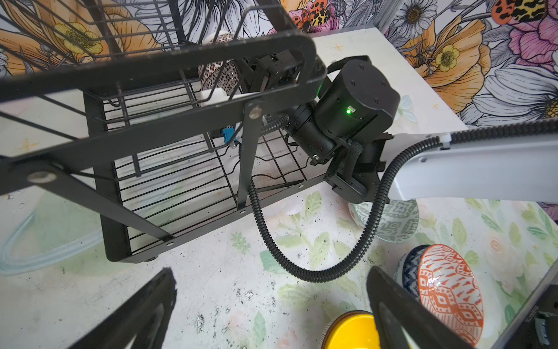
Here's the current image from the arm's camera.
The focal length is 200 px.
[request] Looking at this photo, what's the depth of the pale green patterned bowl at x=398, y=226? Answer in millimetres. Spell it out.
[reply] Three hundred thirty-five millimetres.
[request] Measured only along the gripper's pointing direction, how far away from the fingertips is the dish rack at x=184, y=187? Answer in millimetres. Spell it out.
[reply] Two hundred eighteen millimetres.
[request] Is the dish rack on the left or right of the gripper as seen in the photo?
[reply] Left.
